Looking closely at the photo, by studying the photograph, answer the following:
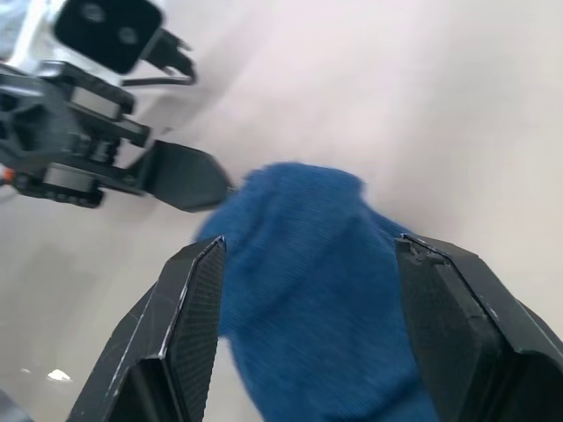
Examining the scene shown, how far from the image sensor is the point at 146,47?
17.9 cm

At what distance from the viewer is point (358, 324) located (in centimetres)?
14.4

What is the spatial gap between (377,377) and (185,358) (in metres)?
0.10

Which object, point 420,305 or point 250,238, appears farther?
point 250,238

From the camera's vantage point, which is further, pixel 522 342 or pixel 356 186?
pixel 356 186

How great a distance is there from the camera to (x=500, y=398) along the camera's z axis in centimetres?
6.0

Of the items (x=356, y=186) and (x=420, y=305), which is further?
(x=356, y=186)

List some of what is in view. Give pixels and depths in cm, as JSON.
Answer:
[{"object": "sock", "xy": [308, 289], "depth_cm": 14.5}]

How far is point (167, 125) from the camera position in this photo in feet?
0.84

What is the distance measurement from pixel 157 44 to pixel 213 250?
149mm

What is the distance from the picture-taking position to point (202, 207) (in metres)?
0.17

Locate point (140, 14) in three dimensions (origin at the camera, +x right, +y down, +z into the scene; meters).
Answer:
(-0.068, -0.098, 0.168)

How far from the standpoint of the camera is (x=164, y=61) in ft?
0.65

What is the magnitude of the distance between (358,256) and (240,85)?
17.2 centimetres

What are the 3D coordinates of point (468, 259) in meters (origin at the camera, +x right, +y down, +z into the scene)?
(0.042, 0.011, 0.074)

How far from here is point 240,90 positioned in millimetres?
257

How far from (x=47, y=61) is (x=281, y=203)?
0.424 feet

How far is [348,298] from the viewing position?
14.7cm
